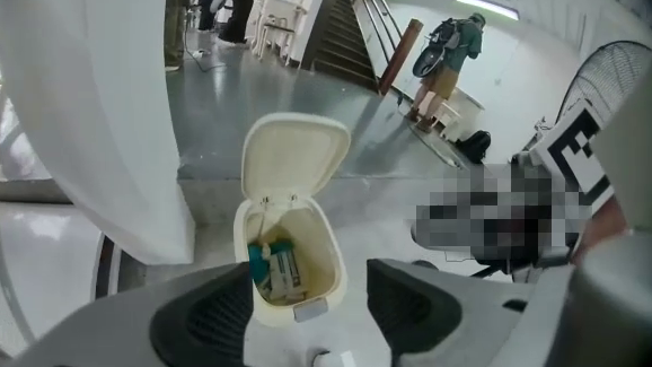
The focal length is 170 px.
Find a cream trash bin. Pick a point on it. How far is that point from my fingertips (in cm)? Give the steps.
Where the fingertips would meet: pixel (321, 257), depth ≈ 11.0 cm
Cream trash bin: pixel (293, 153), depth ≈ 29.8 cm
Forward = object depth − fingertip depth = 29.8 − 11.0 = 18.8 cm
Right of the fingertips ≈ -3.6 cm
Down from the fingertips ≈ -10.2 cm
Straight-line distance = √(forward² + right² + down²) = √(18.8² + (-3.6)² + (-10.2)²) = 21.7 cm
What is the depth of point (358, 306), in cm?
64.5
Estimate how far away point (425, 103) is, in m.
1.954
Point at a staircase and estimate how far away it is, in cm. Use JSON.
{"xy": [341, 57], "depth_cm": 239.4}
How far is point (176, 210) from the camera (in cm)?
44.6
